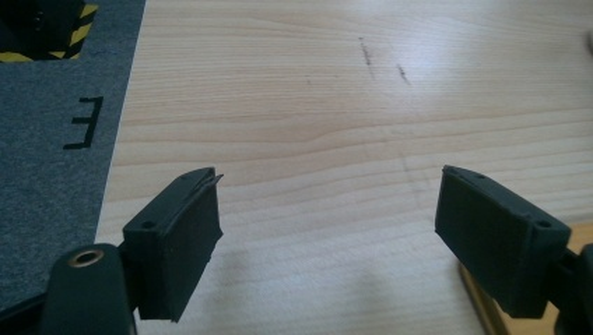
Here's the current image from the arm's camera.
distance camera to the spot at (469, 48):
22.0 cm
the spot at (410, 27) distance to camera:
22.7 cm
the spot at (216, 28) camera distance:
20.5 cm
